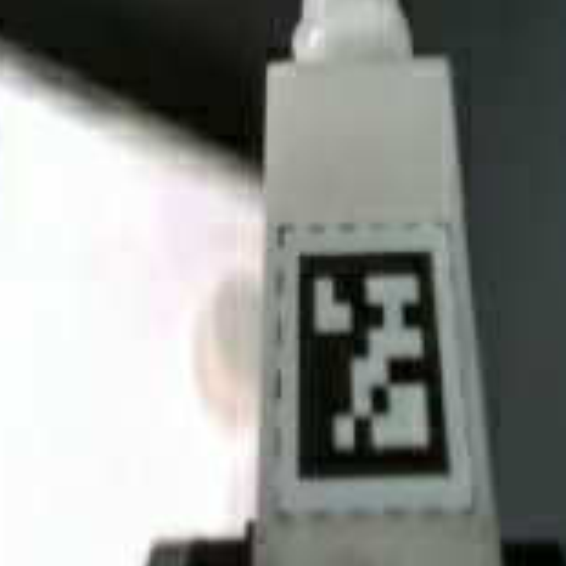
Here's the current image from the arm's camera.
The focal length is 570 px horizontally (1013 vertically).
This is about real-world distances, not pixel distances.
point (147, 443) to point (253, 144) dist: 6 cm.
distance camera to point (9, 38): 17 cm.
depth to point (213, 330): 18 cm.
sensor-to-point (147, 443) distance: 19 cm.
